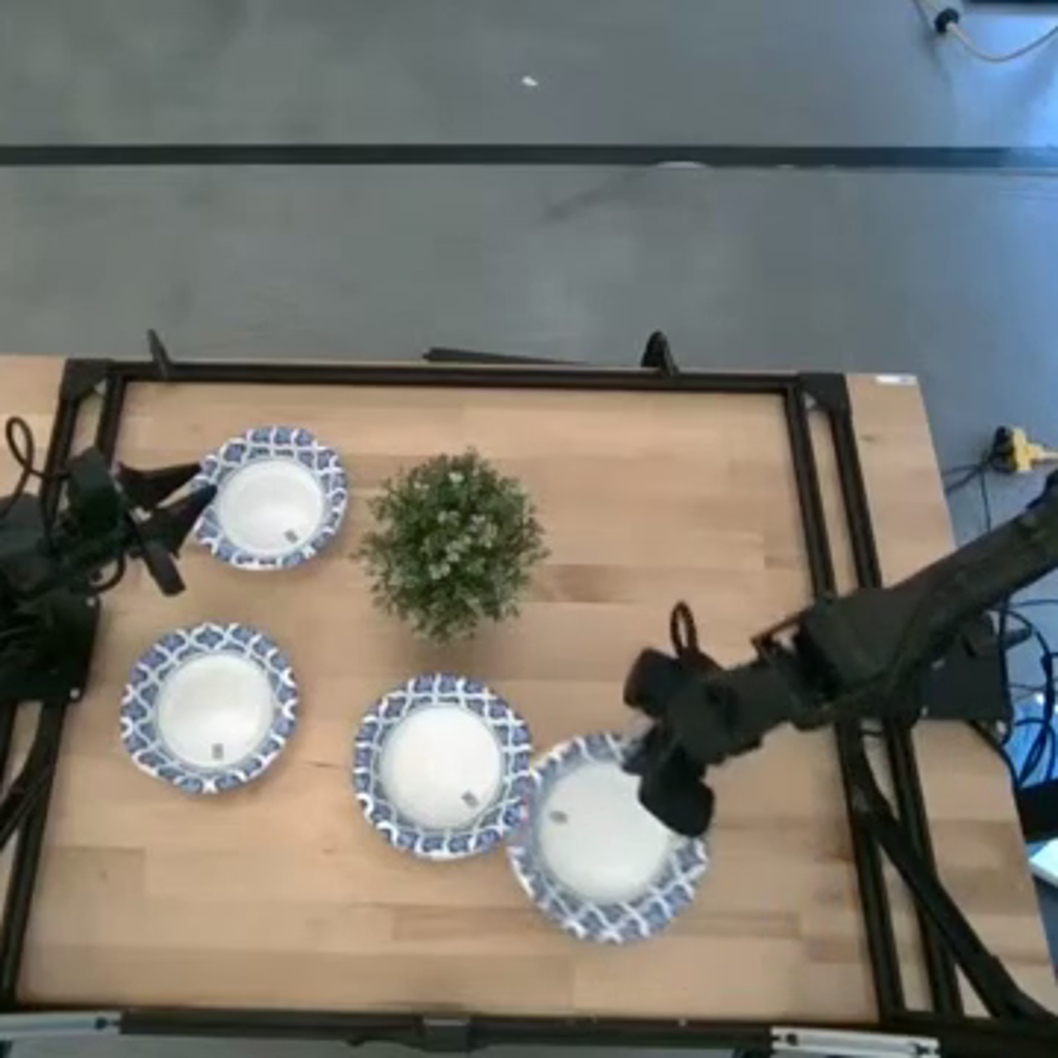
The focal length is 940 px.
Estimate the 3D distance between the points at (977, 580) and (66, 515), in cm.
77.4
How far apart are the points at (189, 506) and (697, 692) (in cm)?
50.4
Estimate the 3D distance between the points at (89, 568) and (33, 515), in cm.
10.0
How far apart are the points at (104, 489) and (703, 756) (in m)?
0.579
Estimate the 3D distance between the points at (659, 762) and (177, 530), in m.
0.500
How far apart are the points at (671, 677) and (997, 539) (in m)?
0.269
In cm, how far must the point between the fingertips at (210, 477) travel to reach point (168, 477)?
4.0
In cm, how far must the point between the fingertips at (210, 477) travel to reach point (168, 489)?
4.4
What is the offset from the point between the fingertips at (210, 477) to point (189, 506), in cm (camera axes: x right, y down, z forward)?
-1.2, 3.0, -3.4
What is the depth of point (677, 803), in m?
0.759
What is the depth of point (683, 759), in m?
0.802
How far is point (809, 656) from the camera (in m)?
0.716
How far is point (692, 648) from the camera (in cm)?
88.2
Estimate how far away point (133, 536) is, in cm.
89.5
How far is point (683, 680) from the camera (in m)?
0.803
